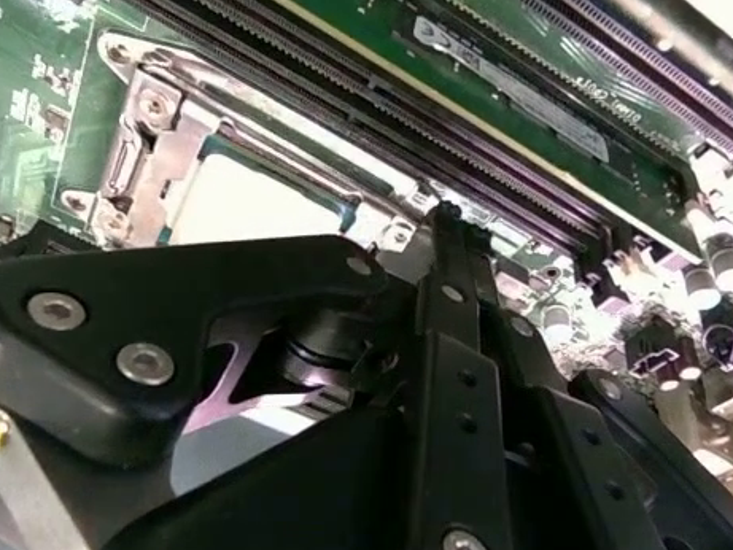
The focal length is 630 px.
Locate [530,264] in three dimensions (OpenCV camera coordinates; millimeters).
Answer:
(47, -3, 179)

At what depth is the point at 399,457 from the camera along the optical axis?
0.077 meters

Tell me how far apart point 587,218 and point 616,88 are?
1.34 inches

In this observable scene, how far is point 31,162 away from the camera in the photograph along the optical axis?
0.594 ft

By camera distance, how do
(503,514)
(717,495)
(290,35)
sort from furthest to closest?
(290,35), (717,495), (503,514)

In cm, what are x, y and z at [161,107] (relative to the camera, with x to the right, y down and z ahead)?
(-4.9, -4.0, 15.3)

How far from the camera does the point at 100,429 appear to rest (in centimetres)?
6.9

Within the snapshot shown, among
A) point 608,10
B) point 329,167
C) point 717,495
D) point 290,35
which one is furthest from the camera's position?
point 329,167

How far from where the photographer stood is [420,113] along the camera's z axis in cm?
14.5

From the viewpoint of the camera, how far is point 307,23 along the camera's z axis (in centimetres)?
13.5

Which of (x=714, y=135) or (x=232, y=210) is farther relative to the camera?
(x=232, y=210)

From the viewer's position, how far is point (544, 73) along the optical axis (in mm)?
134

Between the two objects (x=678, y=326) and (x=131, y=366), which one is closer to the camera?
(x=131, y=366)

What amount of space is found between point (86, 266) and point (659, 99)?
0.363ft

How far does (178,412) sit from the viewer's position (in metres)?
0.072

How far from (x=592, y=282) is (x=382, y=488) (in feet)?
0.346

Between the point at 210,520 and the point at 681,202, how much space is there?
0.395 feet

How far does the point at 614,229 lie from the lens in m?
0.156

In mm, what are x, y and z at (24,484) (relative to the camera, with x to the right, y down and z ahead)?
(-39, 24, 72)

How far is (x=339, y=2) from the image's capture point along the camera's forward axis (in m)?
0.110

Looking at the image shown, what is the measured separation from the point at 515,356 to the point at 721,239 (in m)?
0.088

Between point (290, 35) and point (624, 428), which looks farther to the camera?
point (290, 35)

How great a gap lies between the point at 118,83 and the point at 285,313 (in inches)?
3.58
